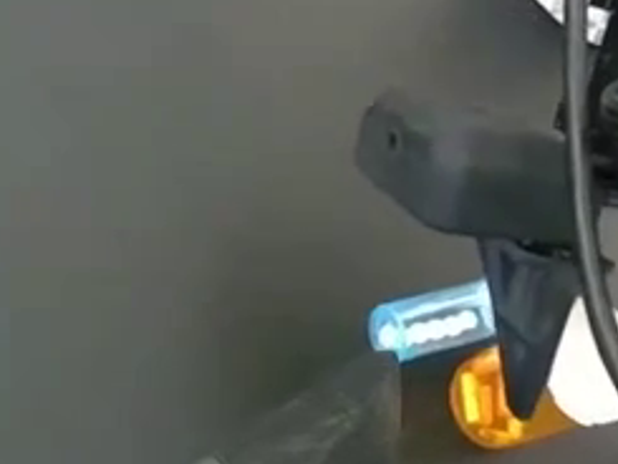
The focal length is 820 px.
**Question:** What distance separates the spot at pixel (503, 142) from the camera?
(1) 20 cm
(2) 3 cm
(3) 6 cm
(4) 11 cm
**Answer:** 1

**Question:** What's farther from the viewpoint: the spot at pixel (541, 89) or the spot at pixel (175, 412)?
(1) the spot at pixel (541, 89)
(2) the spot at pixel (175, 412)
**Answer:** 1

**Question:** What's the distance to the spot at pixel (394, 165) from the camera position?
(1) 14 cm
(2) 22 cm
(3) 9 cm
(4) 6 cm
**Answer:** 2

**Question:** Judging from the image, how far is the spot at pixel (394, 165) from the spot at pixel (503, 142)?
(1) 3 cm
(2) 5 cm
**Answer:** 1

**Question:** Quick one: depth of the spot at pixel (447, 81)?
(1) 39 cm
(2) 111 cm
(3) 187 cm
(4) 65 cm
**Answer:** 1

**Question:** Say whether the spot at pixel (462, 44) is located less than 70 cm from the camera that shot this.
(1) No
(2) Yes
**Answer:** 2

**Question:** Range to the spot at pixel (97, 13)?
(1) 17 cm
(2) 61 cm
(3) 32 cm
(4) 9 cm
**Answer:** 3

